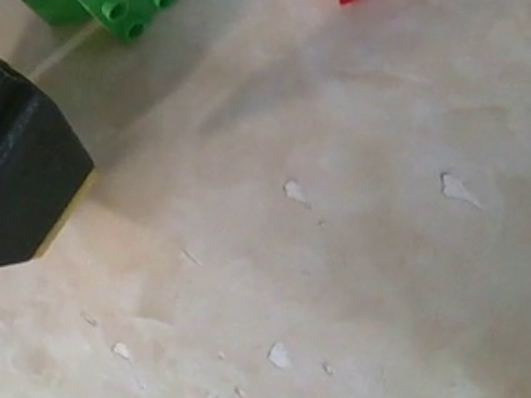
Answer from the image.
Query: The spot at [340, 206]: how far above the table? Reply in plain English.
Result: Its height is 0.0 cm.
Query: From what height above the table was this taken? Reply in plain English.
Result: It's 23.5 cm up.
